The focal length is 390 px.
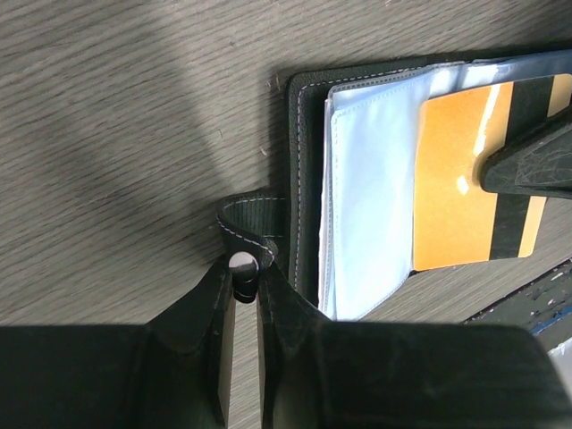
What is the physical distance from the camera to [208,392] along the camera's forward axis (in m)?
0.062

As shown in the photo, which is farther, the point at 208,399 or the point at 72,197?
the point at 72,197

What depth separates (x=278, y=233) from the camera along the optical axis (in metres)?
0.148

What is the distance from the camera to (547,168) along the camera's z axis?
0.156 metres

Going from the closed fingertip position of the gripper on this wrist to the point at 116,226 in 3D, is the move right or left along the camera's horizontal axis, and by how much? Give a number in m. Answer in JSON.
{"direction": "left", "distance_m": 0.038}

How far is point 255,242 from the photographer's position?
0.128 meters

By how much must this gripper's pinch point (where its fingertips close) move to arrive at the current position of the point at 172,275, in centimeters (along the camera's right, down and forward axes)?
(-2.5, 0.4, -0.7)

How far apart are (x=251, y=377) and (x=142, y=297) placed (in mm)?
83

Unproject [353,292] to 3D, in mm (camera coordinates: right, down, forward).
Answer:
(28, 33, 165)

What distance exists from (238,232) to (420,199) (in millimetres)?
81

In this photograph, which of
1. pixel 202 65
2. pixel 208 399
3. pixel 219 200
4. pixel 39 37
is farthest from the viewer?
pixel 219 200

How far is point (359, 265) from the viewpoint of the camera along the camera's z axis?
0.525ft

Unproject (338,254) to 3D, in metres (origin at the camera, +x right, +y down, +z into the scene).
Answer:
(0.020, 0.015, 0.150)

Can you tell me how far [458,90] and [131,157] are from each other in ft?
0.392

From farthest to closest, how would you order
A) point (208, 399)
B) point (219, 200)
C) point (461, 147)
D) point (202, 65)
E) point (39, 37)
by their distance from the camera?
point (461, 147), point (219, 200), point (202, 65), point (39, 37), point (208, 399)

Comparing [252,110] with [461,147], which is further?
[461,147]

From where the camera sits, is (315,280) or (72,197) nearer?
(72,197)

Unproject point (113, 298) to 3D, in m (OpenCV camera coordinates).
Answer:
(-0.063, 0.030, 0.134)

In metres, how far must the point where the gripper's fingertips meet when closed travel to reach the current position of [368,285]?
0.057

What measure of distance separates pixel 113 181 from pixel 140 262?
0.032 meters

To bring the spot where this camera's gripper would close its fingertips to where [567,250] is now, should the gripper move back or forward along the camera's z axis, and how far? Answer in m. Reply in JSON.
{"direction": "forward", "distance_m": 0.125}

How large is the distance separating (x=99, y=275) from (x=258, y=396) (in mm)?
119

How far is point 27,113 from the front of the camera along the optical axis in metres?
0.095

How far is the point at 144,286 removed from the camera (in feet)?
0.453

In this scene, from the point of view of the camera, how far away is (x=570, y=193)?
0.159 metres

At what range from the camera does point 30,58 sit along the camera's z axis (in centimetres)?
9.0

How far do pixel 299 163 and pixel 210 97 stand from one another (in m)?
0.036
